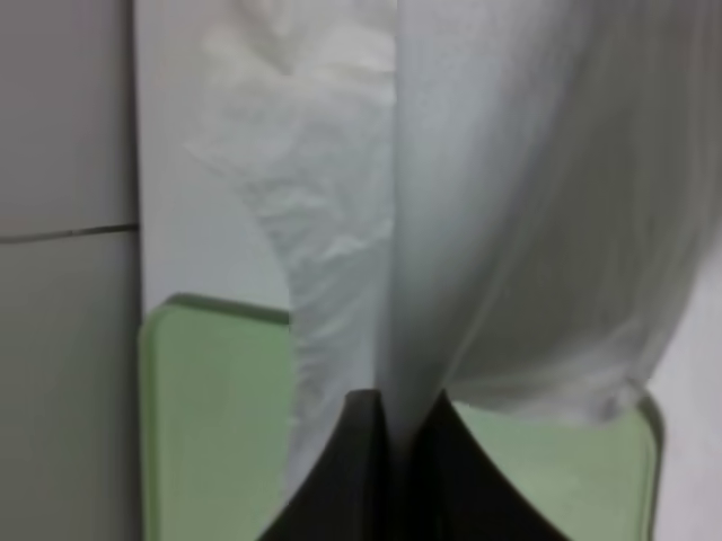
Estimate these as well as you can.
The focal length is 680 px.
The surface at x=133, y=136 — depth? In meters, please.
Approximately 0.540 m.
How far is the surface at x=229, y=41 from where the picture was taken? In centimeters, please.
Approximately 47.4 cm.
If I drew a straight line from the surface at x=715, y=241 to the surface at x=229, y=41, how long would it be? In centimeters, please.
That's roughly 32.9 cm.
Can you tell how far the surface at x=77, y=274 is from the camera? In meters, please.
The depth is 0.534 m.
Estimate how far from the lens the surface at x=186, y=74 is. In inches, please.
Maybe 19.5 in.
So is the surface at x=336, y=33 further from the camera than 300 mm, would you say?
yes
